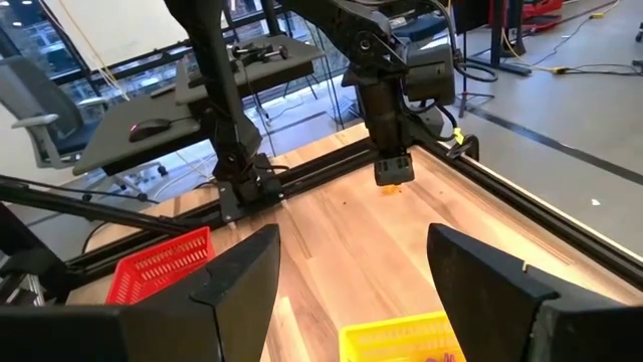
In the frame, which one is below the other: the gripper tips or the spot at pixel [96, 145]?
The gripper tips.

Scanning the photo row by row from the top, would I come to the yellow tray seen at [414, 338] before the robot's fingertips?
No.

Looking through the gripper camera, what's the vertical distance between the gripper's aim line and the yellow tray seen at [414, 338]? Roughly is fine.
Down by 222 mm.

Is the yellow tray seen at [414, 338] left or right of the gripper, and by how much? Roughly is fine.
Right by 81 mm.

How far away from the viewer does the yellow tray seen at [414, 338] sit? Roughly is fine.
About 343 mm.

